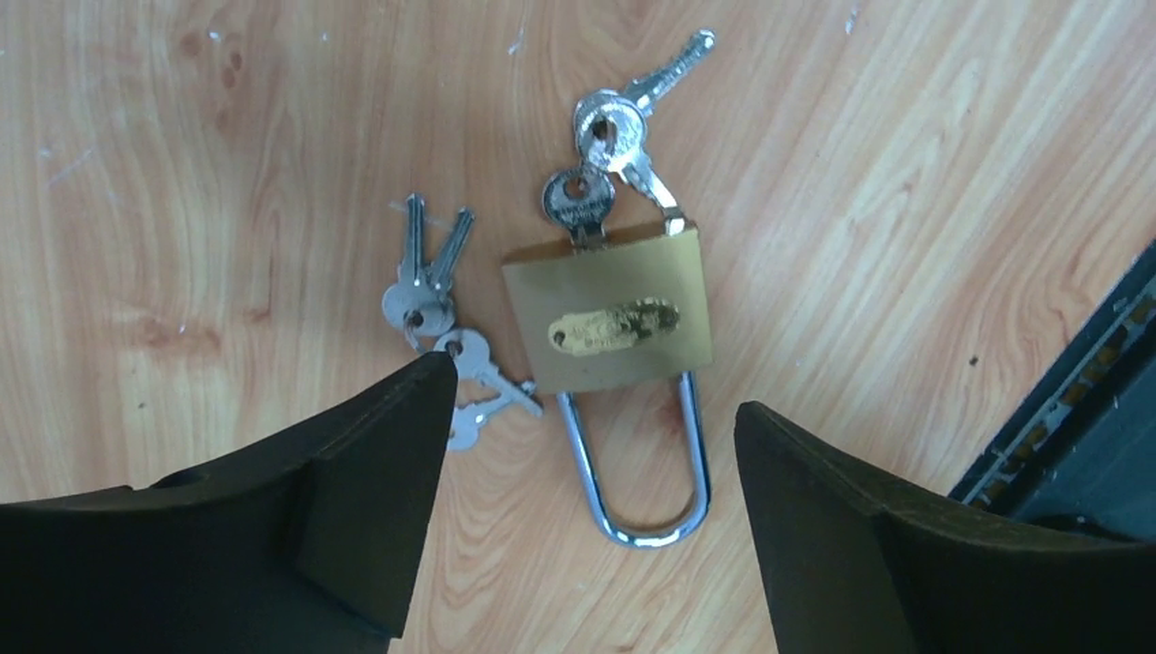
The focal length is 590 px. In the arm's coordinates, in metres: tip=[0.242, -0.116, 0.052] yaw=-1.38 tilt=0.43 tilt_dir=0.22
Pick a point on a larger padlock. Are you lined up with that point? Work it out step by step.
Larger padlock: pixel (612, 316)
Spot straight below the gripper: (589, 348)
Offset right in the picture ≈ 0.006 m
Offset up in the picture ≈ 0.011 m
Picture right, in the arm's axes = (cos(yaw), sin(yaw)) = (cos(-1.38), sin(-1.38)) = (0.190, -0.982)
Picture up, in the arm's axes = (-sin(yaw), cos(yaw)) = (0.982, 0.190)
Move = offset right × picture right + offset up × picture up = 0.006 × (0.190, -0.982) + 0.011 × (0.982, 0.190) = (0.012, -0.004) m
Target = tip + move = (0.242, -0.116) + (0.012, -0.004) = (0.254, -0.120) m
Distance to move = √(0.012² + (-0.004)²) = 0.013 m
Lined up (within 0.02 m)? 0.013 < 0.02, so yes
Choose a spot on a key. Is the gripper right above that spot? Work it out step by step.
Key: pixel (468, 346)
Spot straight below the gripper: (589, 348)
Offset right in the picture ≈ -0.040 m
Offset up in the picture ≈ -0.006 m
Picture right, in the arm's axes = (cos(yaw), sin(yaw)) = (cos(-1.38), sin(-1.38)) = (0.190, -0.982)
Picture up, in the arm's axes = (-sin(yaw), cos(yaw)) = (0.982, 0.190)
Move = offset right × picture right + offset up × picture up = -0.040 × (0.190, -0.982) + (-0.006) × (0.982, 0.190) = (-0.013, 0.038) m
Target = tip + move = (0.242, -0.116) + (-0.013, 0.038) = (0.229, -0.078) m
Distance to move = √((-0.013)² + 0.038²) = 0.040 m
Lined up (within 0.02 m)? 0.040 ≥ 0.02, so no
